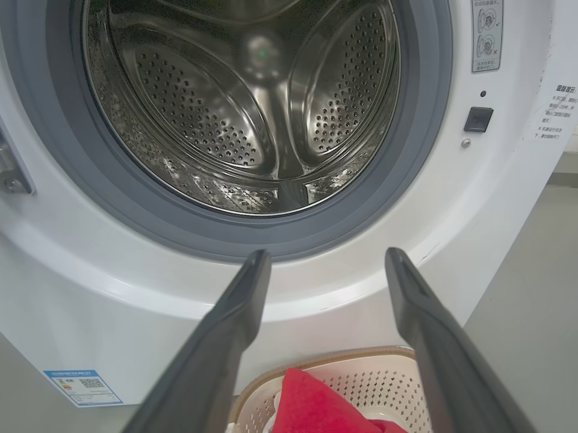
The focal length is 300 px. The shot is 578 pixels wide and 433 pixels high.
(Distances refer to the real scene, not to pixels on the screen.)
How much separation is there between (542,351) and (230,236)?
65.6 cm

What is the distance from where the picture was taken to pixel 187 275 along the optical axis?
0.335 metres

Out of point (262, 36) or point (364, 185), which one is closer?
point (364, 185)

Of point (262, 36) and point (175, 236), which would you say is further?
point (262, 36)

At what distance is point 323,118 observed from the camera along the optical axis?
556mm

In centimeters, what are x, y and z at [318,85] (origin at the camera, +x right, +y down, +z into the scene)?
(5.1, -23.1, 50.7)

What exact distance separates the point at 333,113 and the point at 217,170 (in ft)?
0.831

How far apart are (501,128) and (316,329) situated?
1.012 ft

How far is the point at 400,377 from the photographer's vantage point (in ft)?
1.384

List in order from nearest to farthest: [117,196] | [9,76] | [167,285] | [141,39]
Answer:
[9,76] < [117,196] < [167,285] < [141,39]

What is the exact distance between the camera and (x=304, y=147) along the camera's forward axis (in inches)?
23.31

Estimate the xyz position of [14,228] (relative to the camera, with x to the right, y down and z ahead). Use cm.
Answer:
(-24.0, 1.1, 27.7)

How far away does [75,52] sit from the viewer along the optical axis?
0.231 m

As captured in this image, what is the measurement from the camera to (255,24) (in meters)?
0.443

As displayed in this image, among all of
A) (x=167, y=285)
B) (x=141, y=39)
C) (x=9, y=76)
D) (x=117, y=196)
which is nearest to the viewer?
(x=9, y=76)

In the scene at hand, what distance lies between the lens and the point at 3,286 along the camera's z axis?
308 millimetres

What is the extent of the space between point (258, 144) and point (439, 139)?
395mm

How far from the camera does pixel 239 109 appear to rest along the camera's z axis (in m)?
0.542

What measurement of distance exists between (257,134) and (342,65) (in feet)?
0.661

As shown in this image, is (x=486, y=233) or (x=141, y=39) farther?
(x=141, y=39)

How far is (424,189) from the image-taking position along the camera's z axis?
11.23 inches

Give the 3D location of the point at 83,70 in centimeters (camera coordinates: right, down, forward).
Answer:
(-16.5, -11.7, 24.7)

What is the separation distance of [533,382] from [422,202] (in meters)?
0.484
